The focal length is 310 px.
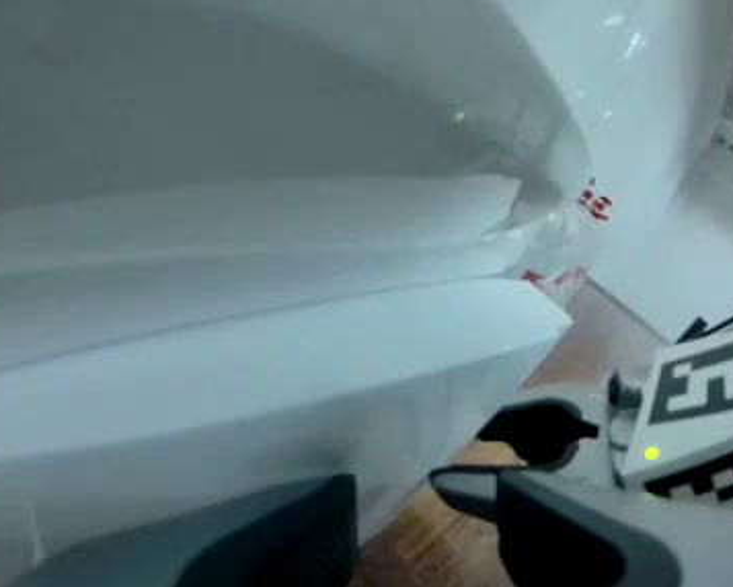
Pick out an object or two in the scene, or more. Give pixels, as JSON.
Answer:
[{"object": "white panel", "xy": [253, 356]}]

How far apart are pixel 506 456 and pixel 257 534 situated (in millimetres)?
574

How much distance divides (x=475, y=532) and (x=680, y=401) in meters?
0.413

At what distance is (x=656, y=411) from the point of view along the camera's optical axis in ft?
0.299

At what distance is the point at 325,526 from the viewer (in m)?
0.068

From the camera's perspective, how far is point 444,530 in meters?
0.353

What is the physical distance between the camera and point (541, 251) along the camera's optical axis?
694mm

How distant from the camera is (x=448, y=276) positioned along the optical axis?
0.117 metres

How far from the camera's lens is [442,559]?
0.317 meters

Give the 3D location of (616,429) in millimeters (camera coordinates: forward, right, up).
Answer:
(119, 128, -69)

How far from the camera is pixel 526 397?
0.632ft

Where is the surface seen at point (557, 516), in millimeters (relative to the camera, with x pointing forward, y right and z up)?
(53, 44, -53)

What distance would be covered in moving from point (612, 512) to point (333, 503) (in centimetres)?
7.1

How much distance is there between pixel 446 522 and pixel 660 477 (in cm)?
39.7

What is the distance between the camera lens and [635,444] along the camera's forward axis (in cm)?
8.5
